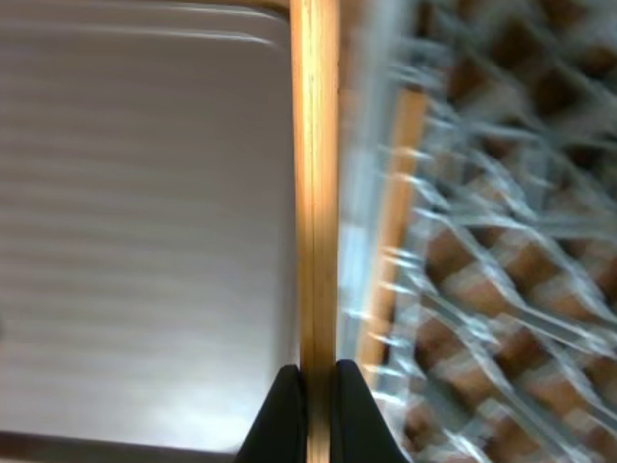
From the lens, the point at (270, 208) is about 0.30 meters away.
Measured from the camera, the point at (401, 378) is 0.30 meters away.
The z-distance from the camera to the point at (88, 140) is 0.30 meters.
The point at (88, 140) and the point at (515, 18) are 0.28 meters apart.
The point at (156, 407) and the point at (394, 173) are 0.22 meters apart.
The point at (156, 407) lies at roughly 0.30 meters from the camera.
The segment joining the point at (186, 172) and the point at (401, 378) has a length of 0.19 meters.
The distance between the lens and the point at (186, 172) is 0.30 meters.
